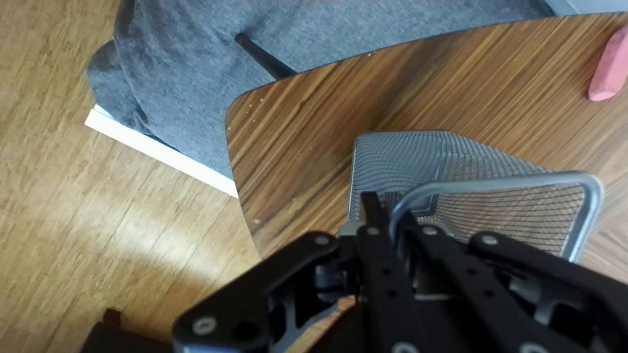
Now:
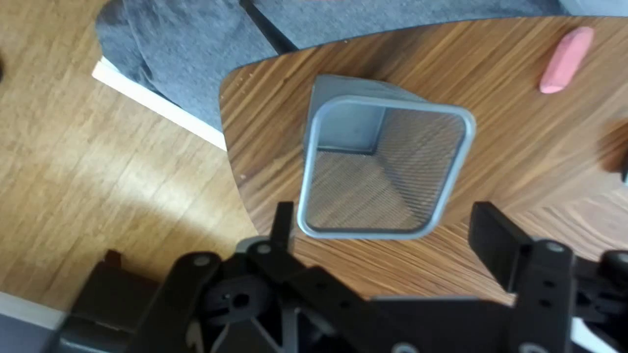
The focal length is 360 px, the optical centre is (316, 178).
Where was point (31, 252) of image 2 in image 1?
[23, 318]
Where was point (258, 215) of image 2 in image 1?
hidden
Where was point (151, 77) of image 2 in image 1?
[146, 121]
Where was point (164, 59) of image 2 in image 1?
[159, 101]
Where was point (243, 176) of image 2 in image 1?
[258, 221]
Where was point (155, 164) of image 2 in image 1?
[154, 212]
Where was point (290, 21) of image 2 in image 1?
[288, 55]
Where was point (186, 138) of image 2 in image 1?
[185, 182]
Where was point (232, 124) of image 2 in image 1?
[242, 159]
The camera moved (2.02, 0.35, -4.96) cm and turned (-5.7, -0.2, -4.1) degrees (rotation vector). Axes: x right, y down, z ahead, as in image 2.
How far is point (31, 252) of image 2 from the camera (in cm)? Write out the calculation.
In image 1: (23, 318)
Lens distortion: small
Corrected for the turn = (23, 318) rotated by (5.7, 0.2, 4.1) degrees = (26, 258)
Shift in y = 258 − 252 = 6 px, too small to triangulate
Depth ≈ 147.1 cm
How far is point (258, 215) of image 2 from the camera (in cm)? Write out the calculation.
In image 1: hidden, so can't triangulate
Depth ≈ 36.0 cm
